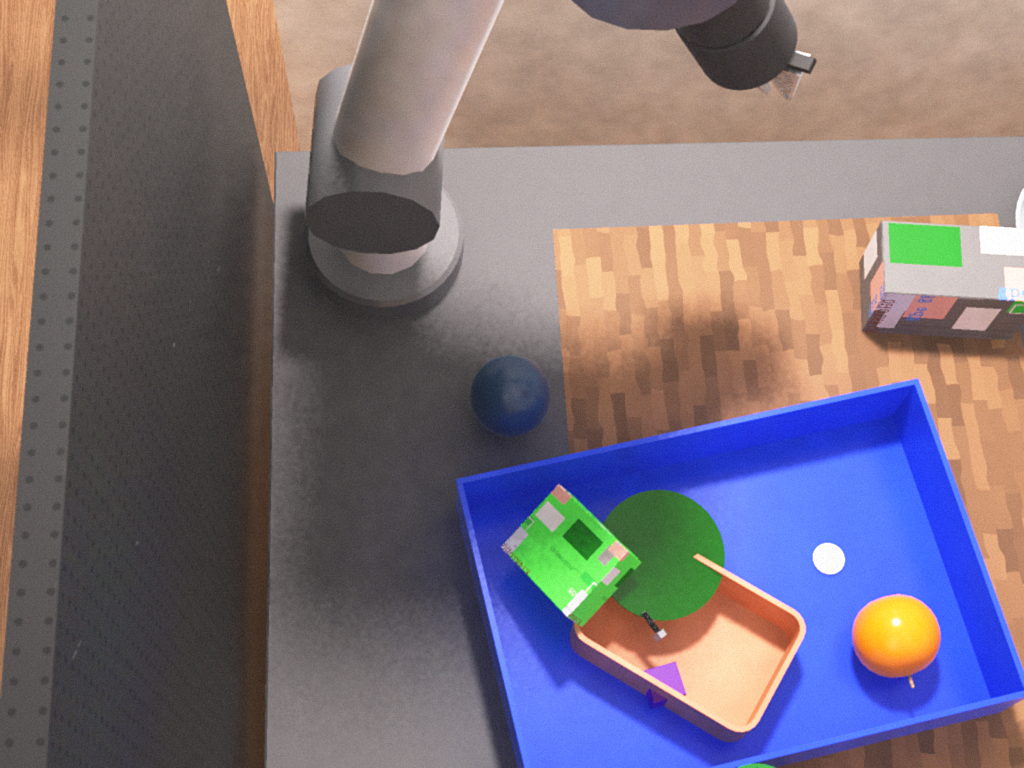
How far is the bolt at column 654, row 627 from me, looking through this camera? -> 1.19m
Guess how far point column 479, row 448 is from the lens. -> 1.30m
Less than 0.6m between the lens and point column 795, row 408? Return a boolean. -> False
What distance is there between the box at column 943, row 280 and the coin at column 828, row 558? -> 0.25m
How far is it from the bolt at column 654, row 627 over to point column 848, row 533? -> 0.20m
